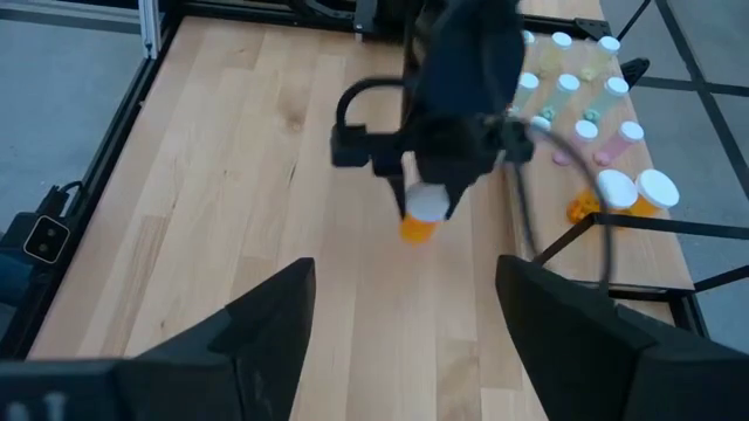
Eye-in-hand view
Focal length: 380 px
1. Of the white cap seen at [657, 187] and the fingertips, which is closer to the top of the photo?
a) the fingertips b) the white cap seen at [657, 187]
b
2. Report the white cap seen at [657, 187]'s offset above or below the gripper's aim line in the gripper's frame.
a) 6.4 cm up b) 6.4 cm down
b
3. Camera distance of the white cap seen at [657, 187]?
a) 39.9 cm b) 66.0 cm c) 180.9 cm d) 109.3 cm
a
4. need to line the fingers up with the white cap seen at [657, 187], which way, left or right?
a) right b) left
a
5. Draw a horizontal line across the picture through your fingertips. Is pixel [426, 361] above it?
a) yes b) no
b
